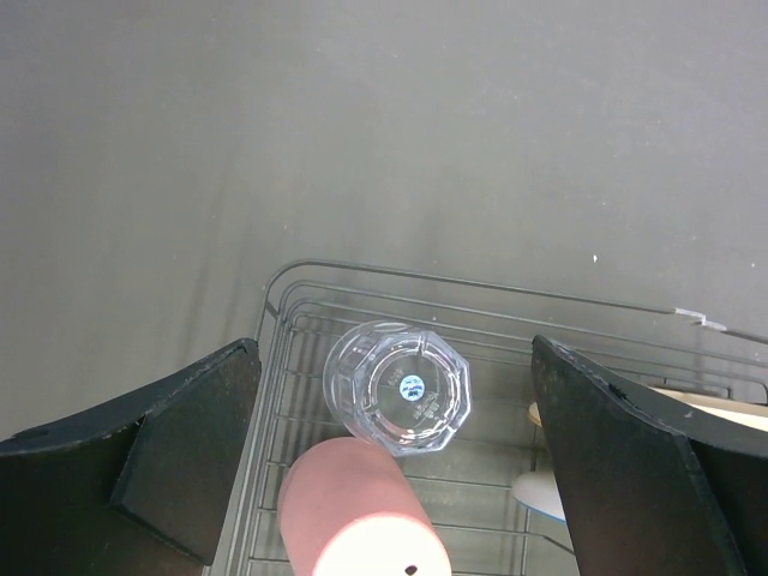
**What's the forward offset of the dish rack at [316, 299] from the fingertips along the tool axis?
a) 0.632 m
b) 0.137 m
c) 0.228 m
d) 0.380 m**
b)

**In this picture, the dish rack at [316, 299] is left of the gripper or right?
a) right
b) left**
b)

